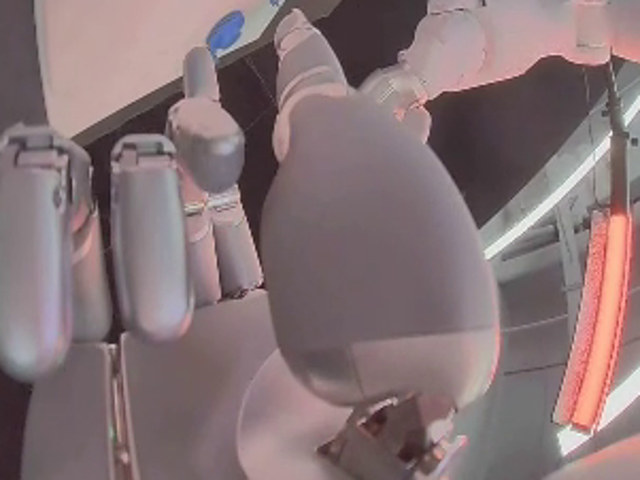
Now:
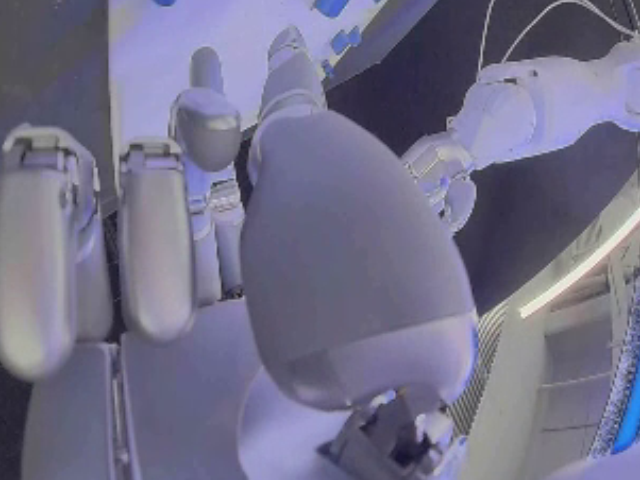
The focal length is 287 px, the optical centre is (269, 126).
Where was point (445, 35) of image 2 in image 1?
out of view
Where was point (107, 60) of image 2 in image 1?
out of view
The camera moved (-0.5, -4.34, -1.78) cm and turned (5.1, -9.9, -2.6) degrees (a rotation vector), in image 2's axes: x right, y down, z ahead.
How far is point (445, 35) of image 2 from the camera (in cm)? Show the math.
Match in image 1: out of view, so can't triangulate
Depth ≈ 68.7 cm
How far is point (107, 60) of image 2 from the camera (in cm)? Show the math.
Match in image 1: out of view, so can't triangulate
Depth ≈ 15.6 cm
